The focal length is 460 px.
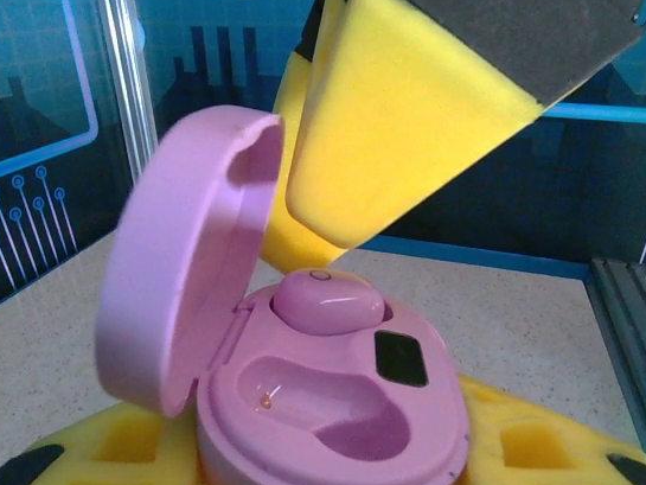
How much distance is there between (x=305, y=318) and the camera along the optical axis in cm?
8.0

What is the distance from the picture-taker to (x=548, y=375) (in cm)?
45.9

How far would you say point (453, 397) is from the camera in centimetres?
6.8

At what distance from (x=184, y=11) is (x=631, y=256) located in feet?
2.406

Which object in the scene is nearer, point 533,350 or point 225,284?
point 225,284

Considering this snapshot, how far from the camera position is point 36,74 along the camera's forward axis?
59.9 cm

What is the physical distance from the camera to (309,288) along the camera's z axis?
3.27 inches

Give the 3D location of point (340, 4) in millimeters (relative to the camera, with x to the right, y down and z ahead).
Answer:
(3, -38, 73)

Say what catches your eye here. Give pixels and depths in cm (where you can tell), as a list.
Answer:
- charging case (338, 425): 6.6 cm
- pink earbud (326, 300): 8.1 cm
- open lid (190, 257)

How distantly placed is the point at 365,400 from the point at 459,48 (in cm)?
5.2

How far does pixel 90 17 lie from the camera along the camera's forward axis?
665 millimetres

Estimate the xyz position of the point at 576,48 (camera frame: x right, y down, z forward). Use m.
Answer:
(0.040, -0.030, 0.071)

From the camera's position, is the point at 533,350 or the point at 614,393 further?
the point at 533,350

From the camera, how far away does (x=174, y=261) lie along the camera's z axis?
4.5 centimetres

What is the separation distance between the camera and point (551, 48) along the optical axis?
69mm

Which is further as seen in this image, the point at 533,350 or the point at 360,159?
the point at 533,350

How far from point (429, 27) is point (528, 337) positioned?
0.511 m

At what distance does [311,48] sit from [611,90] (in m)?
0.573
